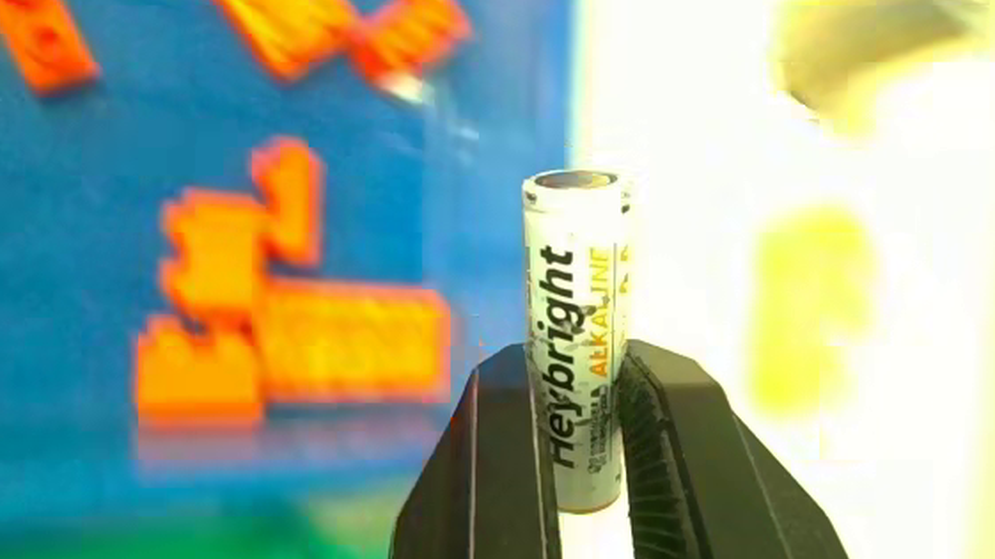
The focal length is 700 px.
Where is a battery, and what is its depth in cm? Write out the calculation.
Location: (577, 338)
Edge pixels: (529, 341), (626, 341)
Size in the image = 626 − 529 = 97 px
Actual size ≈ 1.2 cm
Distance = focal length × actual size ÷ size in the image = 700 × 1.2 ÷ 97 = 8.7 cm
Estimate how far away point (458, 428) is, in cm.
7.8
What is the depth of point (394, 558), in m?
0.06
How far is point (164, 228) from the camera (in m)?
0.19
